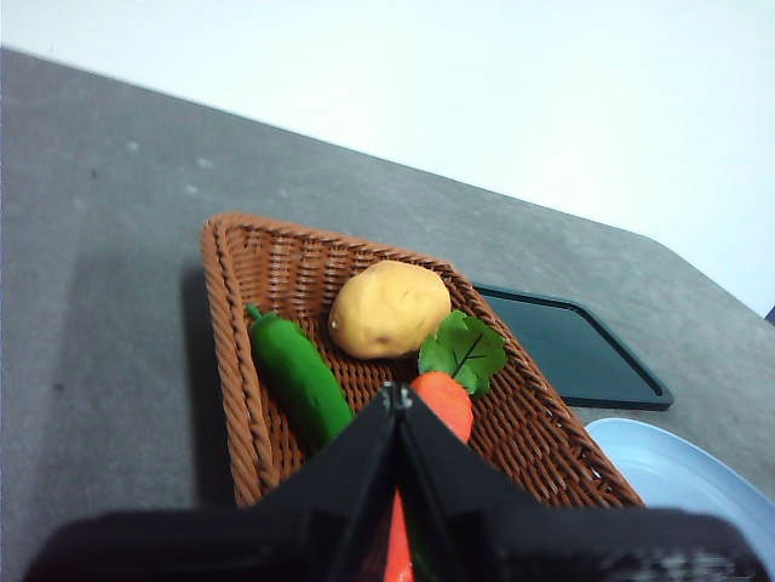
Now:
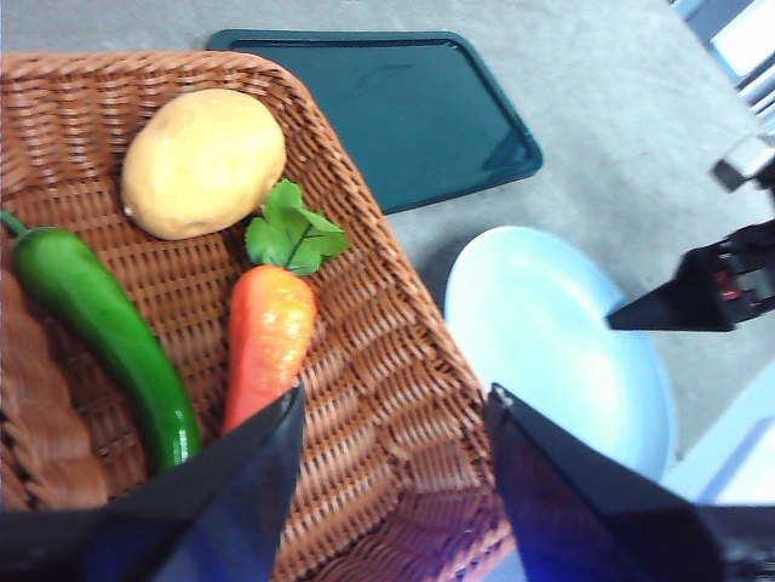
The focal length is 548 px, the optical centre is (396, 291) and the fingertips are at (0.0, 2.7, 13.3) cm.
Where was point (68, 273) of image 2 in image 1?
[290, 341]
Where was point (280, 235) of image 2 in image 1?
[447, 355]
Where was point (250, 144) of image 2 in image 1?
[429, 288]
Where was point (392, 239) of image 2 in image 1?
[543, 378]
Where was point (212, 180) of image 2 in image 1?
[402, 303]
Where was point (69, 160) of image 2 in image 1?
[292, 301]
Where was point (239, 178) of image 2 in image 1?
[420, 308]
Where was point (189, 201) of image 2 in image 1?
[382, 316]
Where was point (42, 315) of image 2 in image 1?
[262, 383]
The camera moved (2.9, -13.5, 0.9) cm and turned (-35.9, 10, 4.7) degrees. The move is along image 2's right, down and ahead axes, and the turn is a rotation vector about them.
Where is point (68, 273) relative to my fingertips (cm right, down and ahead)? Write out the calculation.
Same point in image 1: (290, 341)
Lens distortion: small
Without the rotation = (290, 341) rotated by (35.9, -10, -4.7) degrees = (146, -27)
Disparity in y = -27 - 273 = -300 px
Pixels from centre = -27 - 291 = -318 px
Depth = (focal length · move down - pixels from centre · move ahead) / disparity = (548 · (-13.5) - (-318) · 0.9) / (-300) = (-7398 - (-286.2)) / (-300) = -7111.8 / (-300) = 23.7 cm
Right of the camera = (x - centre x) · depth / focal length = (68 - 396) · 23.7 / 548 = -14.2 cm
Down from the camera = (y - centre y) · depth / focal length = (273 - 291) · 23.7 / 548 = -0.8 cm
From the fingertips = (right, down, depth) - fingertips = (-14.2, -0.8, 23.7) - (0.0, 2.7, 13.3) = (-14.2, -3.5, 10.4) cm
If I closed now, would that point be between the fingertips? no
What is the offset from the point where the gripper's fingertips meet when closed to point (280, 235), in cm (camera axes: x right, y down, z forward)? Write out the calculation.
Same point in image 1: (447, 355)
Lens distortion: small
Without the rotation = (447, 355) rotated by (35.9, -10, -4.7) degrees = (338, -17)
Disparity in y = -17 - 235 = -252 px
Pixels from centre = -17 - 291 = -308 px
Depth = (focal length · move down - pixels from centre · move ahead) / disparity = (548 · (-13.5) - (-308) · 0.9) / (-252) = (-7398 - (-277.2)) / (-252) = -7120.8 / (-252) = 28.3 cm
Right of the camera = (x - centre x) · depth / focal length = (280 - 396) · 28.3 / 548 = -6.0 cm
Down from the camera = (y - centre y) · depth / focal length = (235 - 291) · 28.3 / 548 = -2.9 cm
From the fingertips = (right, down, depth) - fingertips = (-6.0, -2.9, 28.3) - (0.0, 2.7, 13.3) = (-6.0, -5.6, 15.0) cm
If I closed now, would that point be between the fingertips? no
